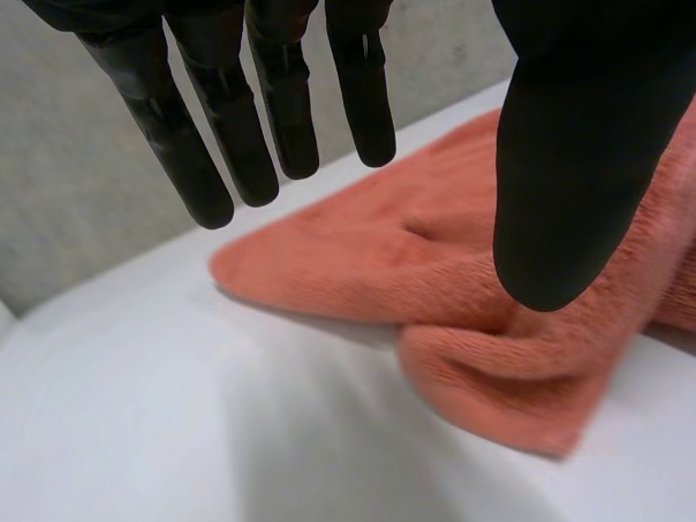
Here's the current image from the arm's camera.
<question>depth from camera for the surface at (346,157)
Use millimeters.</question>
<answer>The depth is 719mm.</answer>
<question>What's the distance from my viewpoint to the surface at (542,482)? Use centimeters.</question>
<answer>I'd estimate 18cm.</answer>
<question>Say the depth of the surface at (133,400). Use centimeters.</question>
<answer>It's roughly 32cm from the lens.</answer>
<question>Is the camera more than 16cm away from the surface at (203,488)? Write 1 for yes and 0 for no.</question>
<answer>1</answer>
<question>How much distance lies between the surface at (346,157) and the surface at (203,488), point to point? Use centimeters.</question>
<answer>That's roughly 57cm.</answer>
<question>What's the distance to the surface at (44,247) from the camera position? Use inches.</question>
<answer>I'd say 25in.</answer>
